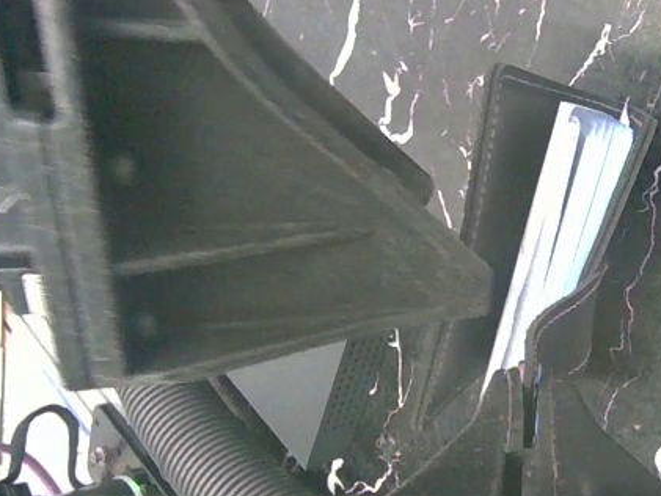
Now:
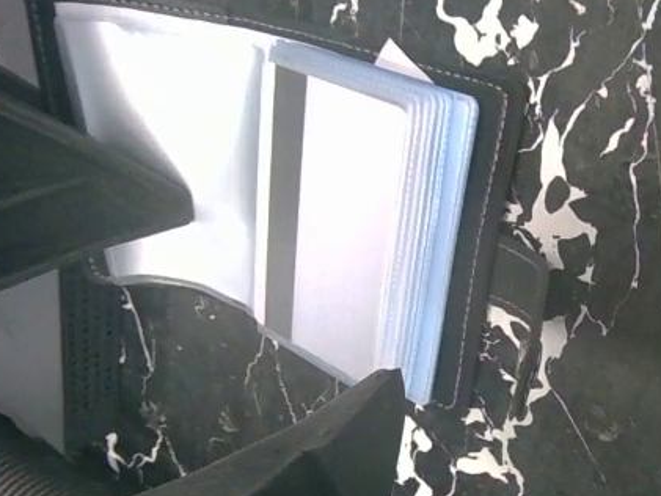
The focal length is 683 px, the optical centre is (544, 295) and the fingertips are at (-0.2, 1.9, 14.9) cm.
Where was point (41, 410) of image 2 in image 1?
[294, 426]
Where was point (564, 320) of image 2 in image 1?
out of view
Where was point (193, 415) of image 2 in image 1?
[432, 455]
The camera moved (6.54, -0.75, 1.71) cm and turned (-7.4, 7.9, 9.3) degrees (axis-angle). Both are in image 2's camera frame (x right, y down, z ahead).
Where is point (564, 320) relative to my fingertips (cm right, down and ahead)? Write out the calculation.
In image 1: out of view, so can't triangulate
Estimated depth ≈ 19.0 cm
Right of the camera = (x - centre x) · depth / focal length = (564 - 544) · 19.0 / 683 = 0.6 cm
Down from the camera = (y - centre y) · depth / focal length = (320 - 295) · 19.0 / 683 = 0.7 cm
From the fingertips = (right, down, depth) - fingertips = (0.6, 0.7, 19.0) - (-0.2, 1.9, 14.9) = (0.8, -1.2, 4.1) cm
If I closed now, would that point be between the fingertips? no
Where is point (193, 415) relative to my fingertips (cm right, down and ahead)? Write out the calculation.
In image 1: (432, 455)
Lens distortion: small
With the camera's turn undone = (432, 455) rotated by (7.4, -7.9, -9.3) degrees = (357, 391)
Parallax in x = 357 - 193 = 164 px
Pixels from centre = 357 - 544 = -187 px
Depth = (focal length · move right - pixels from centre · move ahead) / parallax = (683 · 6.54 - (-187) · 1.71) / 164 = (4466.82 - (-319.77)) / 164 = 4786.59 / 164 = 29.2 cm
Right of the camera = (x - centre x) · depth / focal length = (193 - 544) · 29.2 / 683 = -15.0 cm
Down from the camera = (y - centre y) · depth / focal length = (415 - 295) · 29.2 / 683 = 5.1 cm
From the fingertips = (right, down, depth) - fingertips = (-15.0, 5.1, 29.2) - (-0.2, 1.9, 14.9) = (-14.8, 3.2, 14.3) cm
If I closed now, would that point be between the fingertips? no
